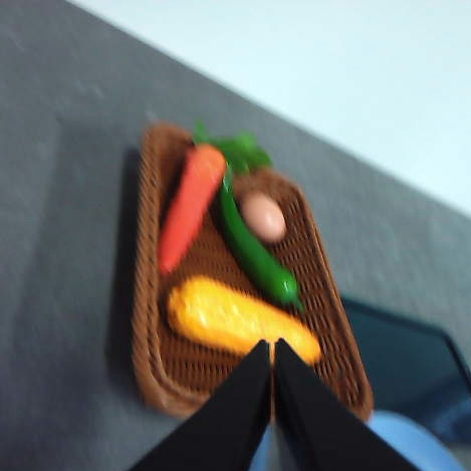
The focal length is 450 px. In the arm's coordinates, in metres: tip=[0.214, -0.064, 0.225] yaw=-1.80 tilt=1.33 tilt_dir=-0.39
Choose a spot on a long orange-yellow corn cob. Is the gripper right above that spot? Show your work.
Long orange-yellow corn cob: at (242, 319)
Spot straight below the gripper: below the image
Error right in the image: about 0.066 m
Error up in the image: about 0.161 m
Image right, in the arm's axes = (cos(yaw), sin(yaw)) = (cos(-1.80), sin(-1.80)) = (-0.227, -0.974)
Image up, in the arm's axes = (-sin(yaw), cos(yaw)) = (0.974, -0.227)
Move = error right * image right + error up * image up = 0.066 * (-0.227, -0.974) + 0.161 * (0.974, -0.227) = (0.142, -0.101) m
Goal = tip + move = (0.214, -0.064) + (0.142, -0.101) = (0.356, -0.165) m
Distance to move = sqrt(0.142^2 + (-0.101)^2) = 0.174 m
Lined up (within 0.02 m)? 0.174 >= 0.02, so no
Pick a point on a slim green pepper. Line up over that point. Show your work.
Slim green pepper: at (252, 253)
Spot straight below the gripper: below the image
Error right in the image: about 0.079 m
Error up in the image: about 0.264 m
Image right, in the arm's axes = (cos(yaw), sin(yaw)) = (cos(-1.80), sin(-1.80)) = (-0.227, -0.974)
Image up, in the arm's axes = (-sin(yaw), cos(yaw)) = (0.974, -0.227)
Move = error right * image right + error up * image up = 0.079 * (-0.227, -0.974) + 0.264 * (0.974, -0.227) = (0.239, -0.137) m
Goal = tip + move = (0.214, -0.064) + (0.239, -0.137) = (0.453, -0.201) m
Distance to move = sqrt(0.239^2 + (-0.137)^2) = 0.275 m
Lined up to begin with (within 0.02 m)? 0.275 >= 0.02, so no
